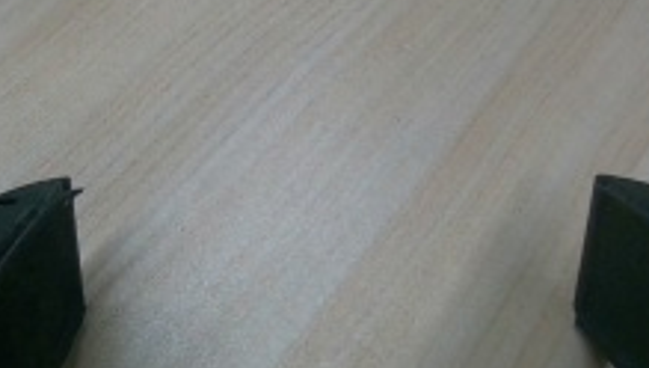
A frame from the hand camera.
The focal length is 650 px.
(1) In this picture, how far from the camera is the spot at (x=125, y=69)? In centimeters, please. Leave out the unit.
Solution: 12.3
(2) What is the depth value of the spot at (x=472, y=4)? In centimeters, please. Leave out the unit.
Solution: 13.7
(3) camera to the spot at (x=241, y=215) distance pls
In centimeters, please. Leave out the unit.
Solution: 11.1
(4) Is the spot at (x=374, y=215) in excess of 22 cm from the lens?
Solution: nope
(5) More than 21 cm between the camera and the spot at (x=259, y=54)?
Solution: nope
